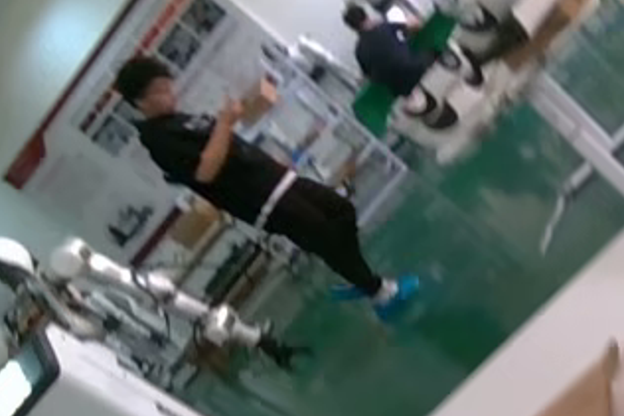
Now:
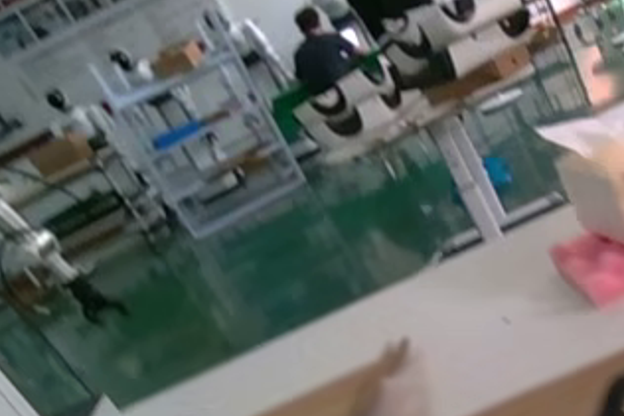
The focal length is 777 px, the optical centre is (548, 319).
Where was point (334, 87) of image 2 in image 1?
[419, 88]
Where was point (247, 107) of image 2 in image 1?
[332, 121]
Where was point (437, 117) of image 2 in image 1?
[524, 81]
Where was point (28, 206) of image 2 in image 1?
[187, 279]
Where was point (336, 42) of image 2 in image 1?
[388, 28]
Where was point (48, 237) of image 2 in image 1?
[226, 312]
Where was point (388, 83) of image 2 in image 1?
[465, 66]
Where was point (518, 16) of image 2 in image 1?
out of view
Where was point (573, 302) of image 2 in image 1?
out of view
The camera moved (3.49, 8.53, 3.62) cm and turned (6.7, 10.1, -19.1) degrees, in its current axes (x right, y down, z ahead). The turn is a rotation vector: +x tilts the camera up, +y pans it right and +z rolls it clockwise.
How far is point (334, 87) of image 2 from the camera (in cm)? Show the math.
Same point in image 1: (419, 88)
Lens distortion: small
Without the rotation = (419, 88) rotated by (-6.7, -10.1, 19.1) degrees = (351, 124)
Parallax in y = 124 - 87 = 37 px
Pixels from centre = 124 - 319 = -195 px
Depth = (focal length * move down - pixels from centre * move ahead) / parallax = (777 * 8.53 - (-195) * 3.62) / 37 = (6627.81 - (-705.9)) / 37 = 7333.71 / 37 = 198.2 cm
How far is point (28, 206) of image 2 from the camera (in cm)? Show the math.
Same point in image 1: (187, 279)
Lens distortion: too large to triangulate
Depth by eye ≈ 626.0 cm
